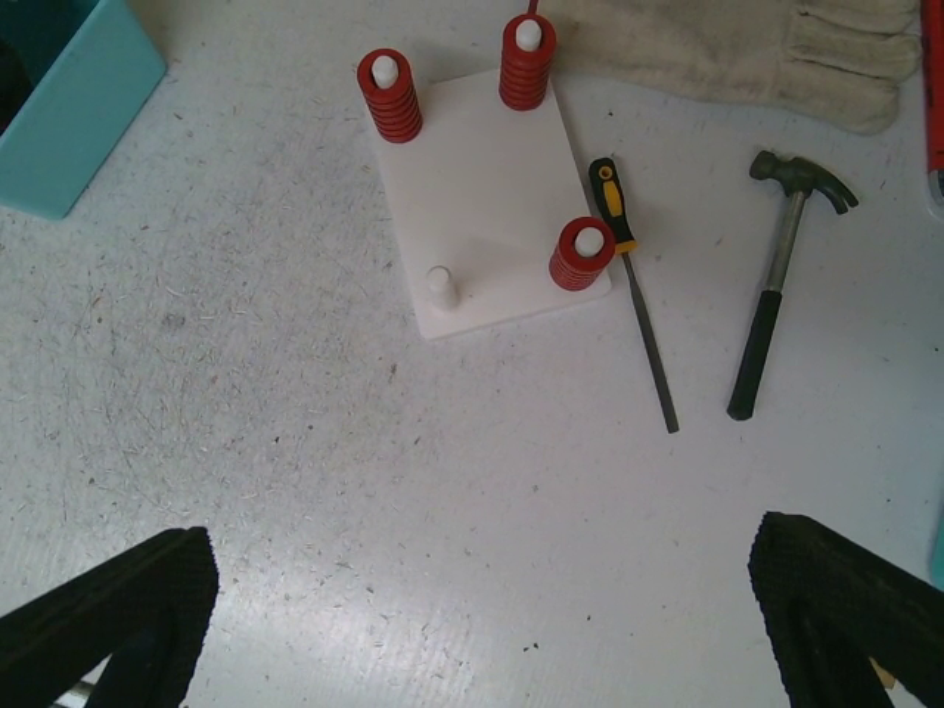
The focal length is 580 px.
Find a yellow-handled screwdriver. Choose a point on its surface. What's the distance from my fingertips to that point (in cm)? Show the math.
Where the fingertips would meet: at (473, 549), depth: about 9.6 cm
Yellow-handled screwdriver: at (605, 180), depth: about 35.5 cm
Ahead = object depth - fingertip depth = 35.5 - 9.6 = 25.9 cm
Right of the fingertips: about 8.5 cm
Down from the fingertips: about -13.9 cm
Total distance = sqrt(ahead^2 + right^2 + down^2) = sqrt(25.9^2 + 8.5^2 + (-13.9)^2) = 30.6 cm
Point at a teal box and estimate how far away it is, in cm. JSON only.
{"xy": [93, 65], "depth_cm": 33.0}
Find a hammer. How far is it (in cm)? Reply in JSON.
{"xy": [801, 177], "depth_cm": 35.3}
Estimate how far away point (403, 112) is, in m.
0.330
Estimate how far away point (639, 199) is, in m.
0.368
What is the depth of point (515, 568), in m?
0.341
